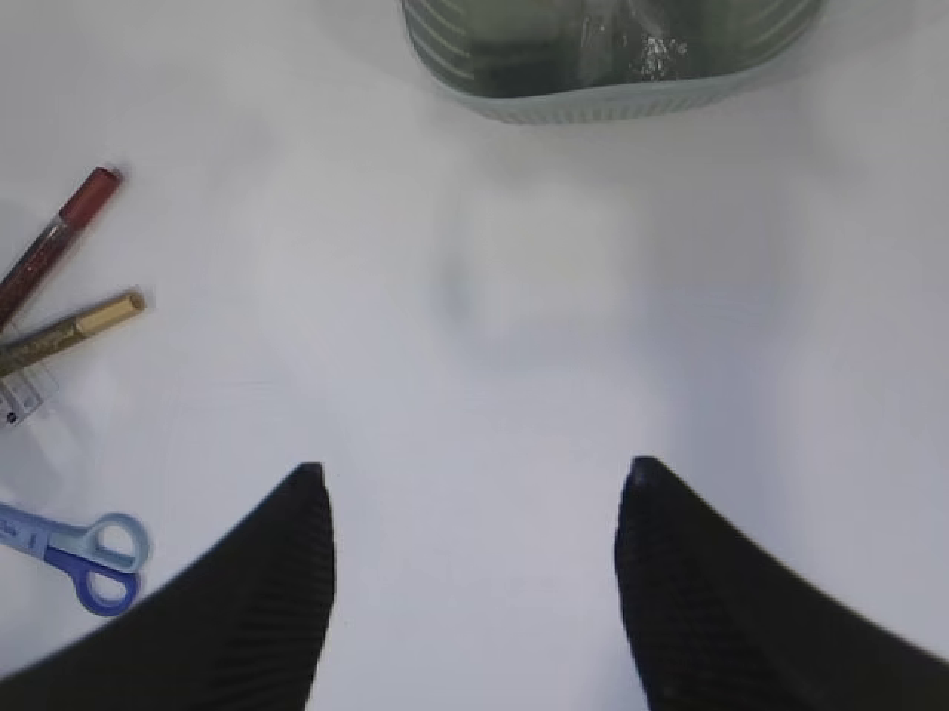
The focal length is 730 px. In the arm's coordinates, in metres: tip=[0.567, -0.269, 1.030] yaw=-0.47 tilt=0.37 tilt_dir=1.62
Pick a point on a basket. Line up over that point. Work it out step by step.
Basket: pixel (592, 67)
Where the gripper would land: (551, 331)
Gap right in the image ≈ 0.016 m
Gap up in the image ≈ 0.124 m
Image right, in the arm's axes = (cos(yaw), sin(yaw)) = (cos(-0.47), sin(-0.47)) = (0.892, -0.453)
Image up, in the arm's axes = (-sin(yaw), cos(yaw)) = (0.453, 0.892)
Move = gap right · image right + gap up · image up = 0.016 · (0.892, -0.453) + 0.124 · (0.453, 0.892) = (0.070, 0.103) m
New position = tip + move = (0.567, -0.269) + (0.070, 0.103) = (0.637, -0.166) m
Length of the move = √(0.070² + 0.103²) = 0.125 m
Already lined up (within 0.02 m)? 0.125 ≥ 0.02, so no
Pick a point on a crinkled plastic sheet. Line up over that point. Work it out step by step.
Crinkled plastic sheet: pixel (644, 52)
Where the gripper would land: (551, 331)
Gap right in the image ≈ 0.039 m
Gap up in the image ≈ 0.129 m
Image right, in the arm's axes = (cos(yaw), sin(yaw)) = (cos(-0.47), sin(-0.47)) = (0.892, -0.453)
Image up, in the arm's axes = (-sin(yaw), cos(yaw)) = (0.453, 0.892)
Move = gap right · image right + gap up · image up = 0.039 · (0.892, -0.453) + 0.129 · (0.453, 0.892) = (0.093, 0.097) m
New position = tip + move = (0.567, -0.269) + (0.093, 0.097) = (0.660, -0.172) m
Length of the move = √(0.093² + 0.097²) = 0.134 m
Already lined up (within 0.02 m)? 0.134 ≥ 0.02, so no
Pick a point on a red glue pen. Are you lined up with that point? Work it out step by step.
Red glue pen: pixel (58, 237)
Where the gripper would land: (551, 331)
Gap right in the image ≈ -0.255 m
Gap up in the image ≈ 0.044 m
Image right, in the arm's axes = (cos(yaw), sin(yaw)) = (cos(-0.47), sin(-0.47)) = (0.892, -0.453)
Image up, in the arm's axes = (-sin(yaw), cos(yaw)) = (0.453, 0.892)
Move = gap right · image right + gap up · image up = -0.255 · (0.892, -0.453) + 0.044 · (0.453, 0.892) = (-0.208, 0.155) m
New position = tip + move = (0.567, -0.269) + (-0.208, 0.155) = (0.359, -0.114) m
Length of the move = √((-0.208)² + 0.155²) = 0.259 m
Lined up (within 0.02 m)? 0.259 ≥ 0.02, so no
